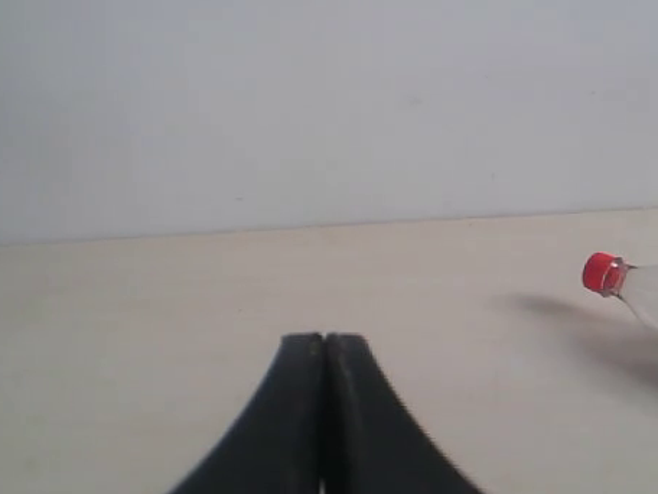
Q: In this picture, how far from the camera is point (305, 457) in centimeters?
A: I'd say 8.2 centimeters.
Q: the depth at point (185, 184) in centimeters?
A: Depth: 68.3 centimeters.
Q: What's the range from the camera to point (233, 419) in centimeters?
A: Its depth is about 45.8 centimeters.
Q: Could you check which is nearer to the camera, point (540, 382) or point (237, 62)?
A: It's point (540, 382).
Q: Estimate the camera's range to point (175, 162). In centimeters, please.
A: Depth: 67.1 centimeters.
Q: how far away is point (416, 344) from the camera in this shot
In centimeters, please.
A: Maybe 52.7 centimeters.
Q: What is the direct line distance between point (305, 457) and point (233, 419) in centimeters?
A: roughly 39.0 centimeters
